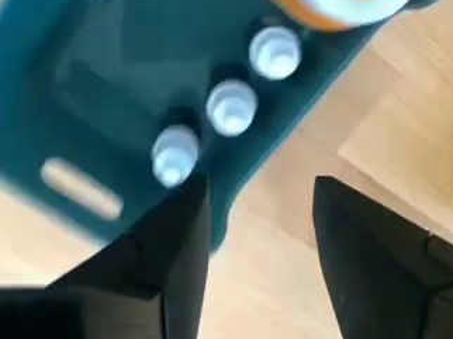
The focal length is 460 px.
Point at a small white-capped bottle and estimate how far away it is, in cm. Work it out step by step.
Pixel: (276, 52)
Edge pixels: (275, 26), (275, 79)
Size in pixels = 79 − 26 = 53 px
Actual size ≈ 1.9 cm
Distance from the camera = focal length × actual size / size in pixels = 460 × 1.9 / 53 = 16.5 cm
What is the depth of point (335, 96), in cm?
20.8
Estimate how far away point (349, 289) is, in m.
0.084
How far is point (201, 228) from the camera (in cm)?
8.6
